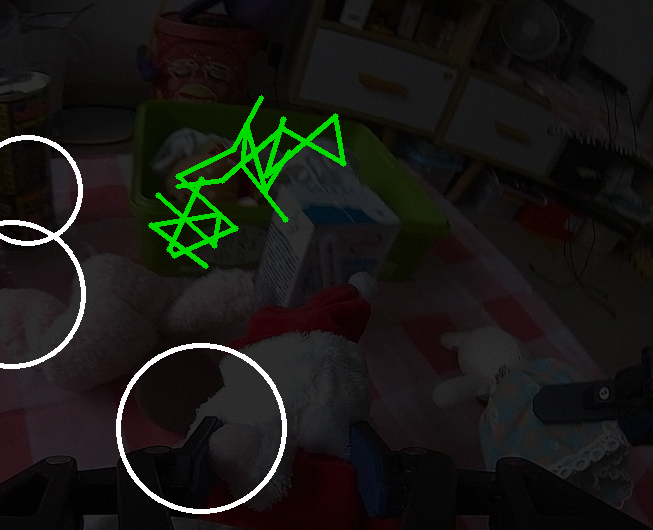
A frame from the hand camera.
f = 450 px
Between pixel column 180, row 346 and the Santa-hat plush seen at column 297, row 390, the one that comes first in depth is the Santa-hat plush seen at column 297, row 390.
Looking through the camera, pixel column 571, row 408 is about 17.6 centimetres away.
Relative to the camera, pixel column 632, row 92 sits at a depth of 134.9 centimetres.
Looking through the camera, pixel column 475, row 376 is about 26.6 centimetres away.
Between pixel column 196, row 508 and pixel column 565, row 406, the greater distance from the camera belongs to pixel column 565, row 406.
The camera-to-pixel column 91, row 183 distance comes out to 38.5 centimetres.
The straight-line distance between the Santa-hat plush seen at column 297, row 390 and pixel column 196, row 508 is 6.0 centimetres.
